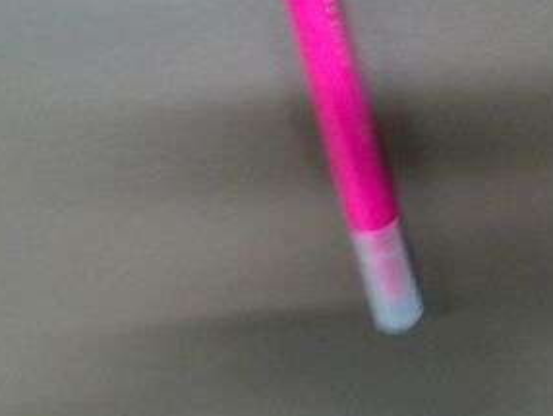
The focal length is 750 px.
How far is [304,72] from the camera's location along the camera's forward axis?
23.1 cm

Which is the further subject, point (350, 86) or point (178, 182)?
point (178, 182)

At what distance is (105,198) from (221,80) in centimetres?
5.4

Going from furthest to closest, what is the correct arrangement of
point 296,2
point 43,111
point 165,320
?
point 165,320
point 43,111
point 296,2

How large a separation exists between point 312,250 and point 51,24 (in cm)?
10.8

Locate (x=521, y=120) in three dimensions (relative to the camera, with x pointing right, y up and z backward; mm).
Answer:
(78, 28, -232)

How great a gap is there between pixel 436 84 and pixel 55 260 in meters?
0.137

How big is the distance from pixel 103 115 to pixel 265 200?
0.189 ft

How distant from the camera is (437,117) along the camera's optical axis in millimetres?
233

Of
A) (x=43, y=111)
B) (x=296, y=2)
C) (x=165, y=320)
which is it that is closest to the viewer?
(x=296, y=2)

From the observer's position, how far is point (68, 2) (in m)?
0.228

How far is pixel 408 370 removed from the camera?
261 millimetres

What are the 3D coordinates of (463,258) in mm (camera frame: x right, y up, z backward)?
(62, -17, -247)

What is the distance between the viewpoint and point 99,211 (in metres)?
0.248

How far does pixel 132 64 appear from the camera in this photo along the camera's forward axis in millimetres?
233

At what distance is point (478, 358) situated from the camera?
258 mm

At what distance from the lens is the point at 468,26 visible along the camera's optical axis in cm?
22.4

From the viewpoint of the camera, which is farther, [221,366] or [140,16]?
[221,366]

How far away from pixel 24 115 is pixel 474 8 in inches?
5.64

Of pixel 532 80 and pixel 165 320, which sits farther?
pixel 165 320

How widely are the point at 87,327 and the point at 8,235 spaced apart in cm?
4.1

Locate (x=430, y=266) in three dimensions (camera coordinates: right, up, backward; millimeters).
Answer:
(52, -19, -249)

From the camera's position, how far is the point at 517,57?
0.741ft
